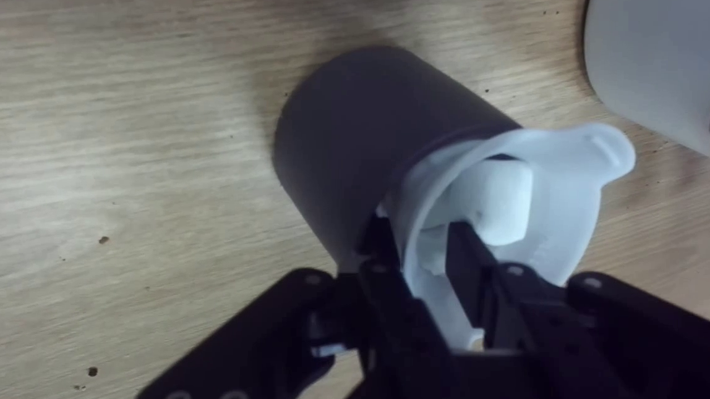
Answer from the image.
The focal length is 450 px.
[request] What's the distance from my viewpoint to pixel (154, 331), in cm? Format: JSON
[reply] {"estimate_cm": 25.2}
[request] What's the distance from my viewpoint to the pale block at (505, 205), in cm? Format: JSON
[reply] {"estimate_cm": 17.0}
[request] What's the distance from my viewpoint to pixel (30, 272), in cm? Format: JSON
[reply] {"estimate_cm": 20.3}
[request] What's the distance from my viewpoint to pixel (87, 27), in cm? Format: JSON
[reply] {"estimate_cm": 15.9}
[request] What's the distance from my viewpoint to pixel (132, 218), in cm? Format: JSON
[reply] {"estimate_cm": 20.8}
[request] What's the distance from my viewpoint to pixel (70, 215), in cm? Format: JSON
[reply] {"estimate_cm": 19.5}
